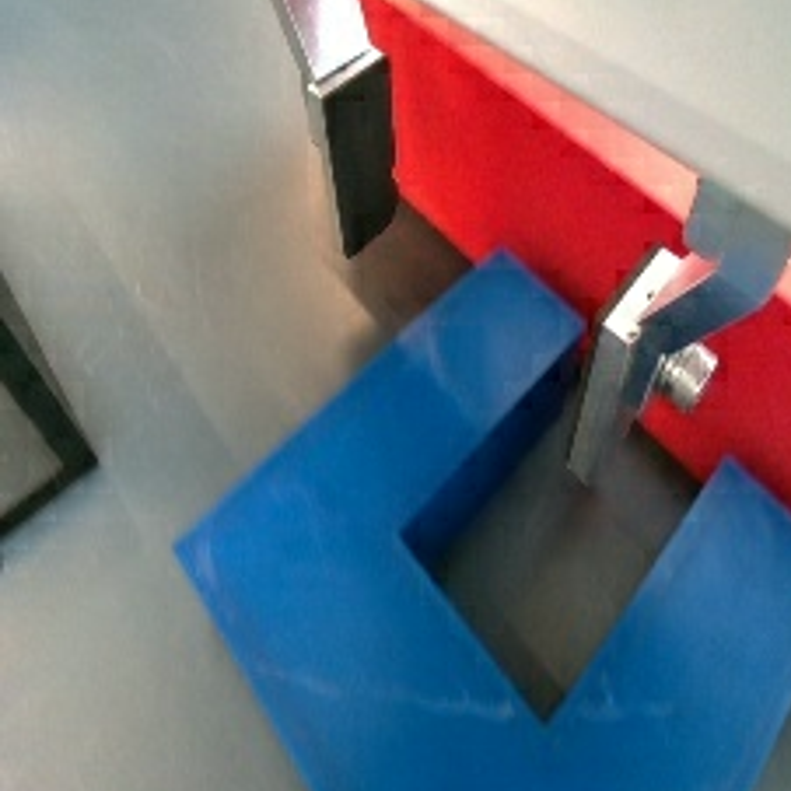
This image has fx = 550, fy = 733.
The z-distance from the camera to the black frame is 12.4 cm.
